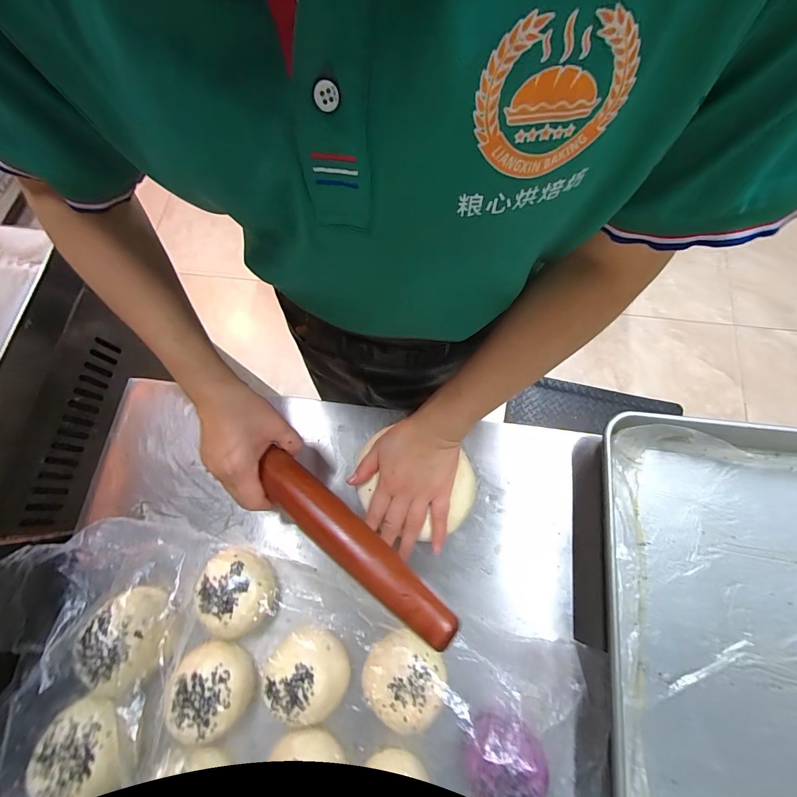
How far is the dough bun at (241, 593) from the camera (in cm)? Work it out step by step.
Edge pixels: (235, 546), (235, 640)
Actual size ~ 10.0 cm
Apparent size = 640 - 546 = 94 px
Focal length ~ 360 px
Distance from the camera = focal length * actual size / apparent size = 360 * 10.0 / 94 = 38.3 cm
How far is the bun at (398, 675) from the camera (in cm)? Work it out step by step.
Edge pixels: (404, 628), (404, 735)
Actual size ~ 10.6 cm
Apparent size = 735 - 628 = 107 px
Distance from the camera = focal length * actual size / apparent size = 360 * 10.6 / 107 = 35.7 cm
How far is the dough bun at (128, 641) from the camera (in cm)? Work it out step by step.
Edge pixels: (168, 592), (80, 680)
Actual size ~ 12.8 cm
Apparent size = sqrt((168 - 80)**2 + (680 - 592)**2) = 124 px
Distance from the camera = focal length * actual size / apparent size = 360 * 12.8 / 124 = 37.2 cm
